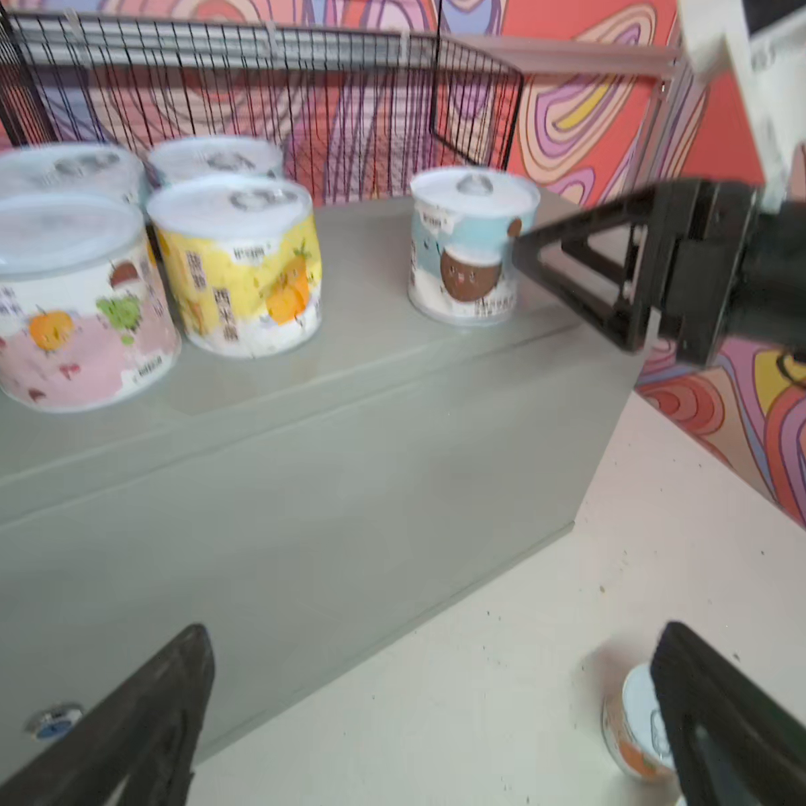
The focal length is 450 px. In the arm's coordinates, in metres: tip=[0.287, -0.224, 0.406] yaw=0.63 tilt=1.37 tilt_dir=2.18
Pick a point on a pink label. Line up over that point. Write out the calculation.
Pink label: pixel (76, 337)
Spot straight below the gripper: below the picture
Gap right in the picture ≈ -0.141 m
Gap up in the picture ≈ 0.115 m
Picture right, in the arm's axes = (cos(yaw), sin(yaw)) = (cos(0.63), sin(0.63)) = (0.808, 0.589)
Picture up, in the arm's axes = (-sin(yaw), cos(yaw)) = (-0.589, 0.808)
Move = gap right × picture right + gap up × picture up = -0.141 × (0.808, 0.589) + 0.115 × (-0.589, 0.808) = (-0.182, 0.010) m
Goal = tip + move = (0.287, -0.224) + (-0.182, 0.010) = (0.105, -0.214) m
Length of the move = √((-0.182)² + 0.010²) = 0.182 m
Already lined up (within 0.02 m)? 0.182 ≥ 0.02, so no
